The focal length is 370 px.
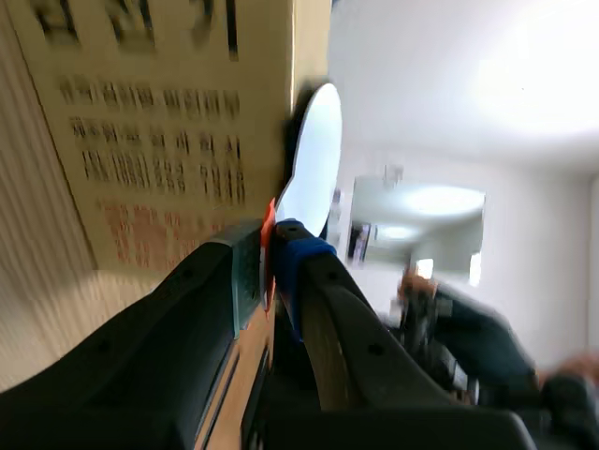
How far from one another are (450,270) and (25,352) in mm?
2628

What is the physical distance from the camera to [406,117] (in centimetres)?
199.3

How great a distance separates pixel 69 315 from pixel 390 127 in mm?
2133

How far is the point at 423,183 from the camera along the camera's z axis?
2450mm

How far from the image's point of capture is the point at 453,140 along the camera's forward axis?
2.139 m

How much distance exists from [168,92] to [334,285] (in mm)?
93

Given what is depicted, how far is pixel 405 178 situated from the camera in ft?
8.110

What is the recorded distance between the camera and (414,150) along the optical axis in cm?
237.1

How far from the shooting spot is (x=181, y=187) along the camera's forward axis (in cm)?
15.2

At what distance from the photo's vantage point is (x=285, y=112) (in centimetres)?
12.7

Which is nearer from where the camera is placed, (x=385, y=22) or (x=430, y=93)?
(x=385, y=22)

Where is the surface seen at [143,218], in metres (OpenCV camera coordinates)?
(-0.074, -0.002, 0.166)

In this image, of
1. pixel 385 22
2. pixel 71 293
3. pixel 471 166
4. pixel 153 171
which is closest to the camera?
pixel 153 171

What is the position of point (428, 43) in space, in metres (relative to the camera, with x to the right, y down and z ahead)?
(0.483, -0.703, 1.423)

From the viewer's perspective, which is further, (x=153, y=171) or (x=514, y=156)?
(x=514, y=156)

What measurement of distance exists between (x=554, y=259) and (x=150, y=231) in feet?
8.784

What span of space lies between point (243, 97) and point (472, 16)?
144.5 centimetres

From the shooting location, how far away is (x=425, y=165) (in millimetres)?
2449

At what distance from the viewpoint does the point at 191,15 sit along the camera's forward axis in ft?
0.373

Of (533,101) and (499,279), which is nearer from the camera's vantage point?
(533,101)

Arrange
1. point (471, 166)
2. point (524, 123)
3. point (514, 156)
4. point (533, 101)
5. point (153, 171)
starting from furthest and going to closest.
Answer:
point (471, 166) > point (514, 156) > point (524, 123) > point (533, 101) > point (153, 171)

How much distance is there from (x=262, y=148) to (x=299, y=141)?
1.4cm

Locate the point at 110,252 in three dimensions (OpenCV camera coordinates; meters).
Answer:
(-0.098, 0.015, 0.184)
